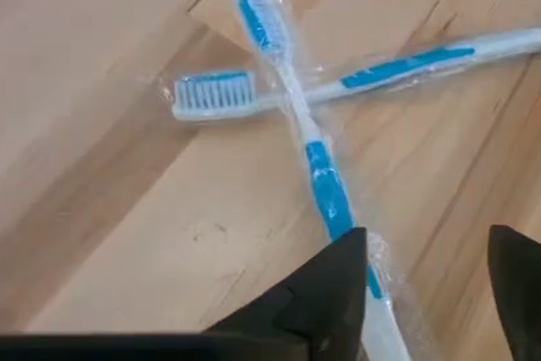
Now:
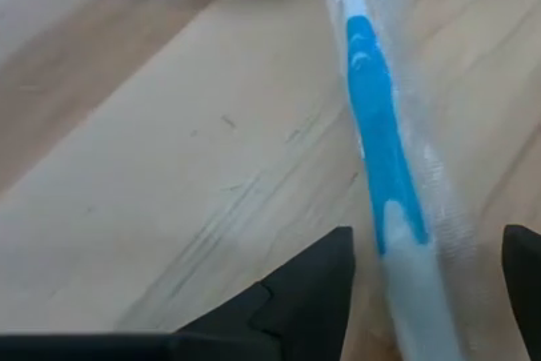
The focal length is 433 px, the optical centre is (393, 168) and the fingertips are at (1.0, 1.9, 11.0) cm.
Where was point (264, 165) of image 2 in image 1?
[250, 257]
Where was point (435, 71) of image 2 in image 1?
[370, 174]
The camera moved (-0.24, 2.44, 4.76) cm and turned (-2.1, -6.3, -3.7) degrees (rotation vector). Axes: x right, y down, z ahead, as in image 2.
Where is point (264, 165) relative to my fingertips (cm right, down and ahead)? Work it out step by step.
Match in image 1: (250, 257)
Lens distortion: small
Corrected for the turn = (250, 257) rotated by (2.1, 6.3, 3.7) degrees = (297, 231)
Parallax in y = 231 - 165 = 66 px
Pixels from centre = 231 - 168 = 63 px
Depth = (focal length * move down - pixels from centre * move ahead) / parallax = (433 * 2.44 - 63 * 4.76) / 66 = (1056.52 - 299.88) / 66 = 756.64 / 66 = 11.5 cm
Right of the camera = (x - centre x) * depth / focal length = (264 - 393) * 11.5 / 433 = -3.4 cm
Down from the camera = (y - centre y) * depth / focal length = (165 - 168) * 11.5 / 433 = -0.1 cm
From the fingertips = (right, down, depth) - fingertips = (-3.4, -0.1, 11.5) - (1.0, 1.9, 11.0) = (-4.4, -2.0, 0.5) cm
If I closed now, would that point be between the fingertips? maybe
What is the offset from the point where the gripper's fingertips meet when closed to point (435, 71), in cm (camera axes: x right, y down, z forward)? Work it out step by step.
Match in image 1: (370, 174)
Lens distortion: small
Corrected for the turn = (370, 174) rotated by (2.1, 6.3, 3.7) degrees = (418, 158)
Parallax in y = 158 - 71 = 87 px
Pixels from centre = 158 - 168 = -10 px
Depth = (focal length * move down - pixels from centre * move ahead) / parallax = (433 * 2.44 - (-10) * 4.76) / 87 = (1056.52 - (-47.6)) / 87 = 1104.12 / 87 = 12.7 cm
Right of the camera = (x - centre x) * depth / focal length = (435 - 393) * 12.7 / 433 = 1.2 cm
Down from the camera = (y - centre y) * depth / focal length = (71 - 168) * 12.7 / 433 = -2.8 cm
From the fingertips = (right, down, depth) - fingertips = (1.2, -2.8, 12.7) - (1.0, 1.9, 11.0) = (0.2, -4.7, 1.7) cm
If I closed now, would that point be between the fingertips? no
